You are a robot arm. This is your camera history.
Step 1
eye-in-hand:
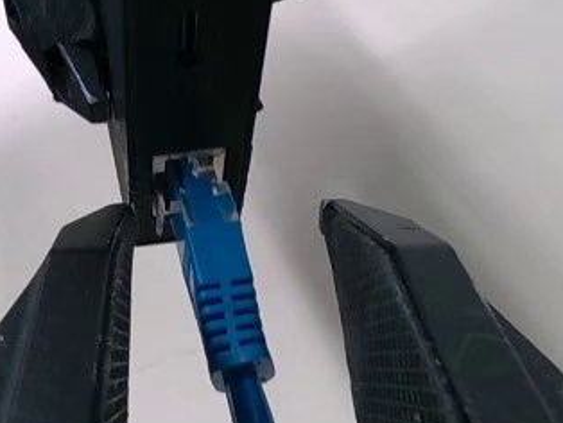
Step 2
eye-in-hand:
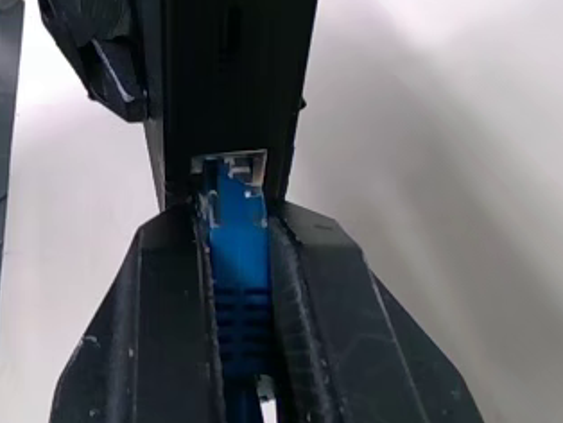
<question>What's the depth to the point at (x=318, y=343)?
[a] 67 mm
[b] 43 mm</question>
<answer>a</answer>
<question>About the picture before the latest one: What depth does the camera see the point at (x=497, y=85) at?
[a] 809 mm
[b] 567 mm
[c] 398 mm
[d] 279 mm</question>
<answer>d</answer>
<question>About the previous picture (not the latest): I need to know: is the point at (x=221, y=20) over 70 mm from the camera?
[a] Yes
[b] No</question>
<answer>a</answer>
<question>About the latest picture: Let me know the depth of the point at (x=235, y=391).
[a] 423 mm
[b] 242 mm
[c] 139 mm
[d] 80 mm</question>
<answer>d</answer>
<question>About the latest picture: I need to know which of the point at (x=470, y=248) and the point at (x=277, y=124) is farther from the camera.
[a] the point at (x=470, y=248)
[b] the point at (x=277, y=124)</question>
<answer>a</answer>
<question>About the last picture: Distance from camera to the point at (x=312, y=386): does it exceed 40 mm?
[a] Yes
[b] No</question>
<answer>a</answer>
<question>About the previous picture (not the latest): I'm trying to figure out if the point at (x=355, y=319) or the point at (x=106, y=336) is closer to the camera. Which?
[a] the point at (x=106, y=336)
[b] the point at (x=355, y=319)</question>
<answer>a</answer>
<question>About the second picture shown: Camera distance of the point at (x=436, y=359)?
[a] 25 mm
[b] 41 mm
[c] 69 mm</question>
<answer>c</answer>
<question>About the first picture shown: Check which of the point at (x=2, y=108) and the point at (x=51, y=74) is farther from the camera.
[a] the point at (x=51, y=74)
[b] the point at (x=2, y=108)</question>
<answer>b</answer>
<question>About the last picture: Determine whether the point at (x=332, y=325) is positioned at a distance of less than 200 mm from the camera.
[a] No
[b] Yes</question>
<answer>b</answer>
